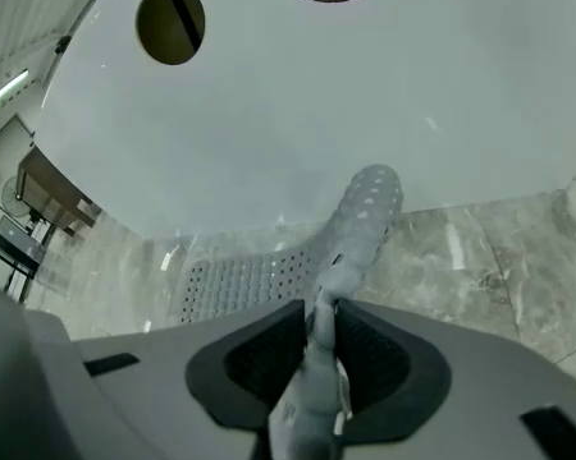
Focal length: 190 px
<question>Work out how far the tub wall at (328, 99) is from the camera's viewpoint. Give it in cm.</question>
<answer>20.5</answer>
<question>Depth estimate for the spot at pixel (201, 56), please. Give it in cm.</question>
<answer>17.6</answer>
<question>Pick the farther one: the spot at pixel (452, 141) or the spot at pixel (259, 245).</question>
<answer>spot at pixel (259, 245)</answer>
<question>How far from the camera would you say the spot at pixel (332, 54) is? Give it in cm.</question>
<answer>15.7</answer>
<question>Which is closer to where the photo was taken from, the spot at pixel (261, 67) or the spot at pixel (460, 187)?</question>
<answer>spot at pixel (261, 67)</answer>
<question>Where along the depth axis is the spot at pixel (472, 268), counting from the camera? Give it in cm.</question>
<answer>26.7</answer>
<question>What distance is there between the tub wall at (328, 99) and the spot at pixel (332, 54)? Give it in cm.</question>
<answer>5.5</answer>
